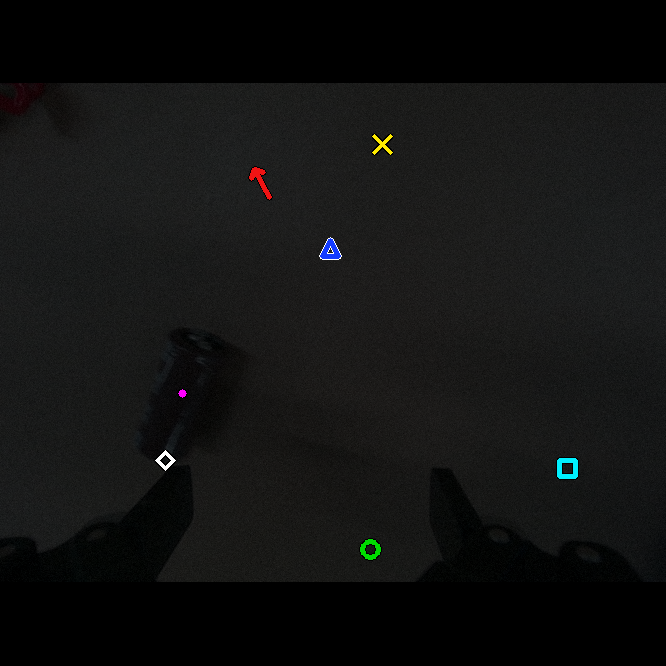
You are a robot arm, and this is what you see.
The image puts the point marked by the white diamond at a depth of 7.6 inches.
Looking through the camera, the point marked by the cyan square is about 7.6 inches away.
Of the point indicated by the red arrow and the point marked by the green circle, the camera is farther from the point marked by the green circle.
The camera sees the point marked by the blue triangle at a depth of 7.5 inches.
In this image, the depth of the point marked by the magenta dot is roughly 7.3 inches.
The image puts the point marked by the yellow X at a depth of 7.0 inches.
